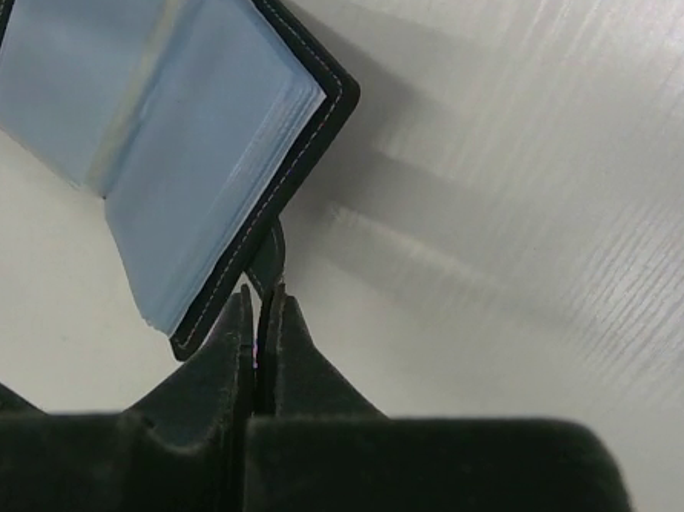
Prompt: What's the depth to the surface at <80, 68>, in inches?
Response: Somewhere near 8.1 in.

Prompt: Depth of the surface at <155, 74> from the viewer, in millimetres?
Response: 195 mm, roughly.

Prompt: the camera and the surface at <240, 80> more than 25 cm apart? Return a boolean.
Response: False

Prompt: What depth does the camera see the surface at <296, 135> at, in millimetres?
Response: I'd say 151 mm.

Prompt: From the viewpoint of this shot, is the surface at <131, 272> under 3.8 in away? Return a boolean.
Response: False

